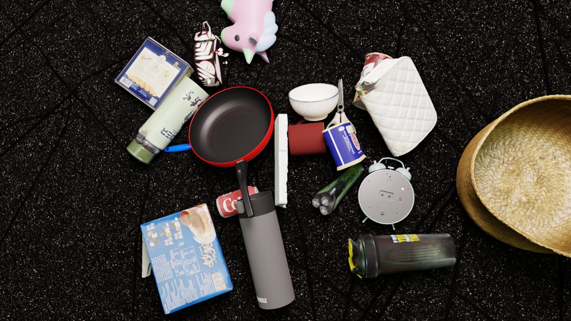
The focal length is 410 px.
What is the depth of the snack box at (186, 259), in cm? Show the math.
Opposite edges: (169, 214), (198, 303)
True span ≈ 21.1 cm
Span in the image = √((198 - 169)² + (303 - 214)²) = 94 px
Distance = focal length · true span / span in the image = 410 · 21.1 / 94 = 92.0 cm
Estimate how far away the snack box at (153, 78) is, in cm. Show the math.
Opposite edges: (171, 51), (136, 97)
True span ≈ 14.8 cm
Span in the image = √((171 - 136)² + (97 - 51)²) = 58 px
Distance = focal length · true span / span in the image = 410 · 14.8 / 58 = 104.6 cm
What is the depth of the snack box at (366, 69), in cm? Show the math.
Opposite edges: (382, 53), (354, 106)
True span ≈ 14.1 cm
Span in the image = √((382 - 354)² + (106 - 53)²) = 60 px
Distance = focal length · true span / span in the image = 410 · 14.1 / 60 = 96.3 cm
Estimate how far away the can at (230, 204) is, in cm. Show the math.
Opposite edges: (216, 206), (258, 192)
True span ≈ 10.4 cm
Span in the image = √((258 - 216)² + (206 - 192)²) = 44 px
Distance = focal length · true span / span in the image = 410 · 10.4 / 44 = 96.9 cm
